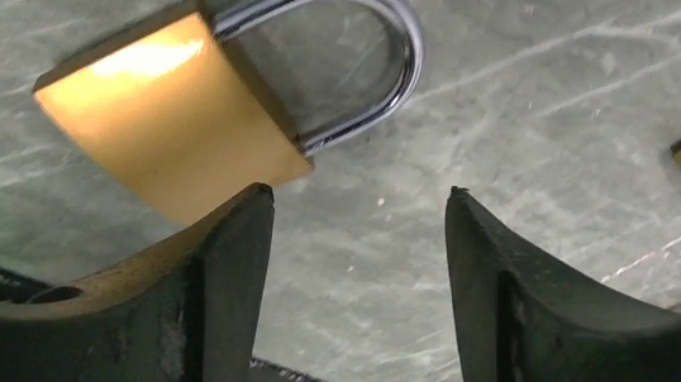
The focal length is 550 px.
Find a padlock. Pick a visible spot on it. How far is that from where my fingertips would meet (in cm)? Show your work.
Where the fingertips would meet: at (358, 195), depth ≈ 14.9 cm
Padlock: at (167, 109), depth ≈ 14.8 cm
Forward = object depth - fingertip depth = 14.8 - 14.9 = -0.1 cm
Right of the fingertips ≈ -5.2 cm
Down from the fingertips ≈ -2.3 cm
Straight-line distance = √(forward² + right² + down²) = √((-0.1)² + (-5.2)² + (-2.3)²) = 5.7 cm
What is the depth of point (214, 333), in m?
0.10
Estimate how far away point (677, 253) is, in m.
0.29
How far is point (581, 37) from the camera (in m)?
0.18
